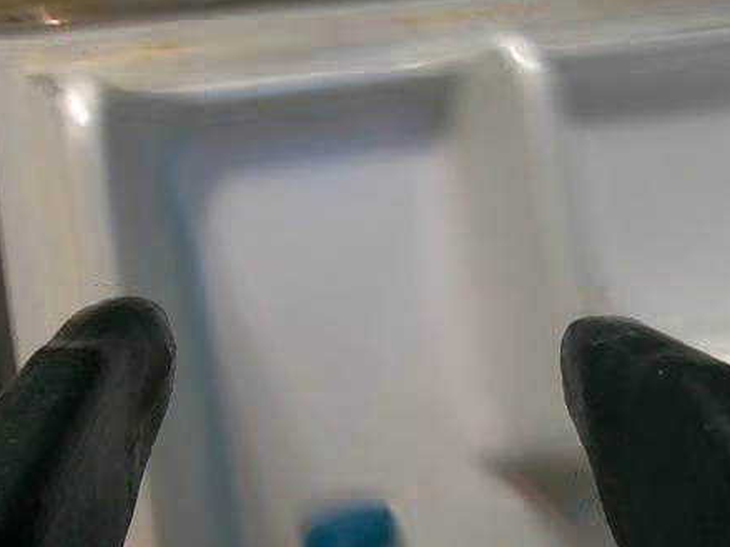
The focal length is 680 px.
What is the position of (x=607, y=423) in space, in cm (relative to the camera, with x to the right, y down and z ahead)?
(3.1, 1.9, 9.0)

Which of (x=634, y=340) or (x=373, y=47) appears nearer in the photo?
(x=634, y=340)

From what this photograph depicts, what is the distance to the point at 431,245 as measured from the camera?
0.241 metres

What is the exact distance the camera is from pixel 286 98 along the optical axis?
9.09 inches

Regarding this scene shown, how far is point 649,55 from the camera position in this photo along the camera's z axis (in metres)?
0.244

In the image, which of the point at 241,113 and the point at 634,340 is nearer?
the point at 634,340

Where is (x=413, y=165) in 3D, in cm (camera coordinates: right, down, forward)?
(1.7, -3.8, 23.9)

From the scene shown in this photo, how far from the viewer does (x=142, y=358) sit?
0.085 m

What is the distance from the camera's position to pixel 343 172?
0.236 m

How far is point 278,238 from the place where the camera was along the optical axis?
23.4 centimetres

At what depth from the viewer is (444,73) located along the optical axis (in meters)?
0.232

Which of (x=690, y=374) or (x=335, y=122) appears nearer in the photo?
(x=690, y=374)

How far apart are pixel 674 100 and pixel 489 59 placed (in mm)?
77

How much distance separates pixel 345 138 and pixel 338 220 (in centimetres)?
2.8

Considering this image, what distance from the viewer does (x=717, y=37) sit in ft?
0.817

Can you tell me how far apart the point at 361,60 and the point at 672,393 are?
18.2 centimetres

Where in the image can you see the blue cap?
(353, 534)

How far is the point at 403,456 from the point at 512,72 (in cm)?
13.3
